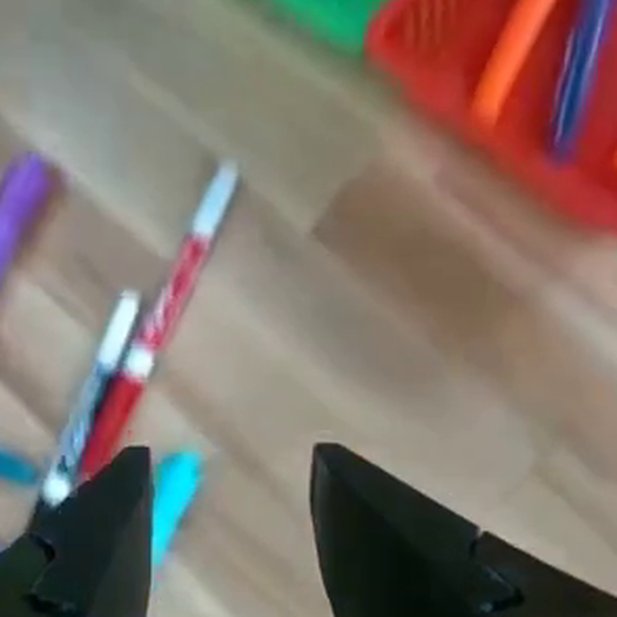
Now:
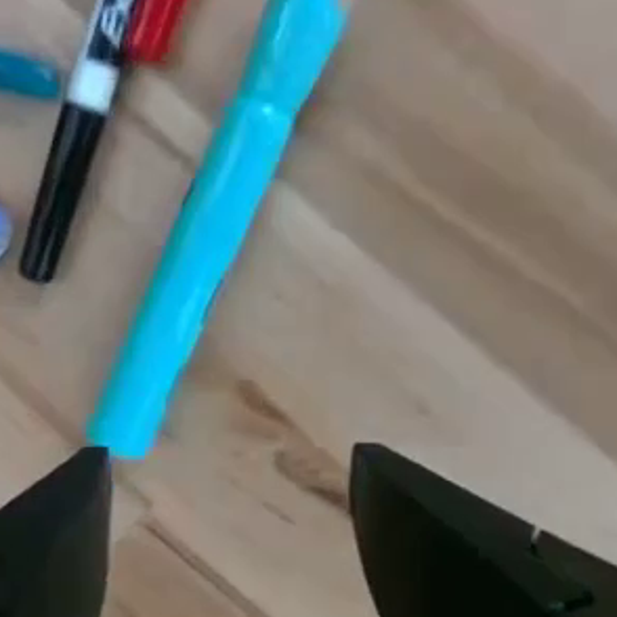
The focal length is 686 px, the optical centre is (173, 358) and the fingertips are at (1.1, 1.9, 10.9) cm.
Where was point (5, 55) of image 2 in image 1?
[4, 457]
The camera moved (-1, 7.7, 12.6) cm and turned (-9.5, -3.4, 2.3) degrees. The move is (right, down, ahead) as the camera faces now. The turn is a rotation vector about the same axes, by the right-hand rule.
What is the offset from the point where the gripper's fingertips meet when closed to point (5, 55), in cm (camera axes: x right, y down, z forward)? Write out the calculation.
Same point in image 1: (4, 457)
Lens distortion: small
With the camera's turn undone = (4, 457) rotated by (9.5, 3.4, -2.3) degrees = (50, 348)
Parallax in y = 348 - 55 = 293 px
Pixels from centre = 348 - 358 = -10 px
Depth = (focal length · move down - pixels from centre · move ahead) / parallax = (686 · 7.7 - (-10) · 12.6) / 293 = (5282.2 - (-126)) / 293 = 5408.2 / 293 = 18.5 cm
Right of the camera = (x - centre x) · depth / focal length = (5 - 173) · 18.5 / 686 = -4.5 cm
Down from the camera = (y - centre y) · depth / focal length = (55 - 358) · 18.5 / 686 = -8.2 cm
Offset = (right, down, depth) - fingertips = (-4.5, -8.2, 18.5) - (1.1, 1.9, 10.9) = (-5.6, -10.1, 7.6) cm
Would closing now pinch that exact spot? no
